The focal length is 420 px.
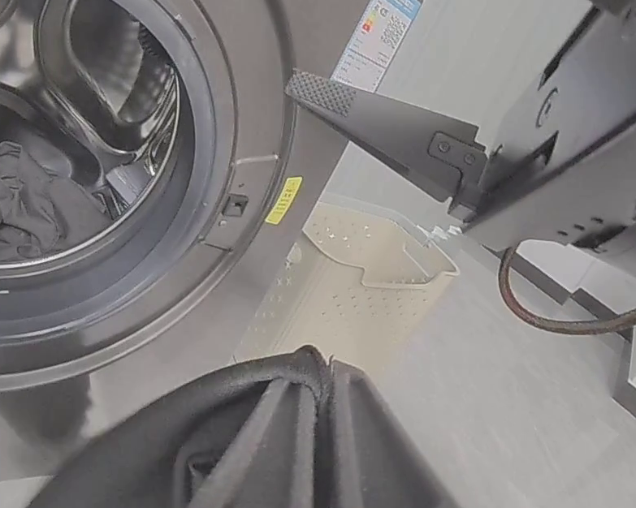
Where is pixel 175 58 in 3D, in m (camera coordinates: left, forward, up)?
(0.099, 0.257, 0.129)

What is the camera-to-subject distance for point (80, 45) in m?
0.444

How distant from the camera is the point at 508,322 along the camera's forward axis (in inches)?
67.81

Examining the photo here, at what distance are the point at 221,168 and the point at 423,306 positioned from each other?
64.4 centimetres

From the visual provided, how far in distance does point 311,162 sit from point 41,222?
0.308 m

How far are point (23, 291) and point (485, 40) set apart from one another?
1615mm

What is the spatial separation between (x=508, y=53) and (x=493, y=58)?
0.371 feet

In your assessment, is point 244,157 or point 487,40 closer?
point 244,157

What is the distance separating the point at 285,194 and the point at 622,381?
189.3cm

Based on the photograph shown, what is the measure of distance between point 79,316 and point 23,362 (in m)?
0.075

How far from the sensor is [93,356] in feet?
1.320

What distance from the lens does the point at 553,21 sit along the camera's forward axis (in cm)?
163.2

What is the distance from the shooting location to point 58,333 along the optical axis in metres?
0.359

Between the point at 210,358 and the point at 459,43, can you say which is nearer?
the point at 210,358

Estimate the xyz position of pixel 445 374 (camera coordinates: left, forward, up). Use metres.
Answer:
(-0.358, 1.206, -0.354)

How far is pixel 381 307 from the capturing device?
815 millimetres

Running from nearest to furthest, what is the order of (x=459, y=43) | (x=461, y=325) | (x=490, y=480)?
(x=490, y=480) → (x=459, y=43) → (x=461, y=325)

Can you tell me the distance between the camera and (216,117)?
1.031ft

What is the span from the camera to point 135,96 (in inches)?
22.08

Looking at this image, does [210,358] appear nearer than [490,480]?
Yes

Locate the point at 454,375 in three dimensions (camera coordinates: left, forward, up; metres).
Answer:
(-0.390, 1.223, -0.364)

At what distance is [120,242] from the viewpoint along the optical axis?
39.9cm

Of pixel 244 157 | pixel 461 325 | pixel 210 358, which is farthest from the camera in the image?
pixel 461 325
